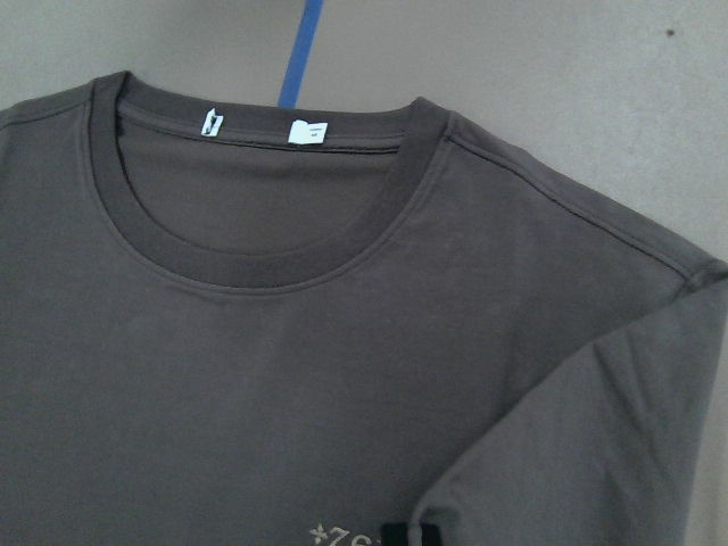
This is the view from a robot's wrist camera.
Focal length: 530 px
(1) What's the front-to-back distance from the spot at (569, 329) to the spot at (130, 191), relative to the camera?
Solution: approximately 4.8 cm
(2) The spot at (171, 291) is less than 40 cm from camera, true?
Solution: yes
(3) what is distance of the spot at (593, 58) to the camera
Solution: approximately 26.4 cm
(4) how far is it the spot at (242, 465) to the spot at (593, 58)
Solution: approximately 25.9 cm
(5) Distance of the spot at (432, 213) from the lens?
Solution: approximately 25.4 cm
